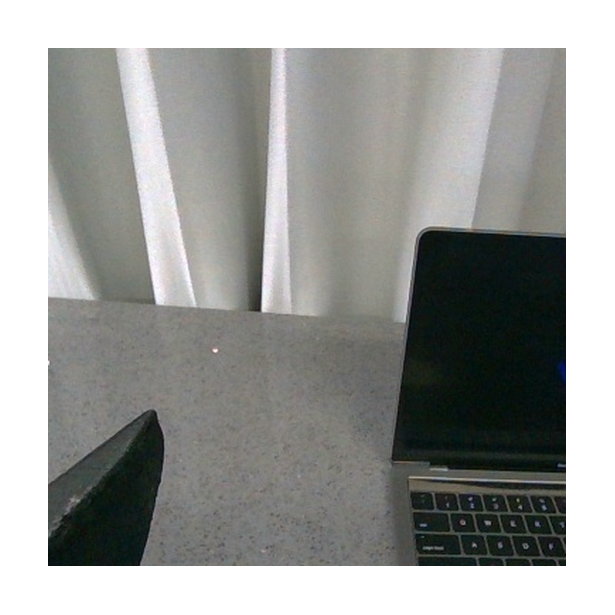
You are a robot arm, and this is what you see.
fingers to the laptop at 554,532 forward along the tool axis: 20 cm
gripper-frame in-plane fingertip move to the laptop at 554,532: right: 15 cm; down: 28 cm
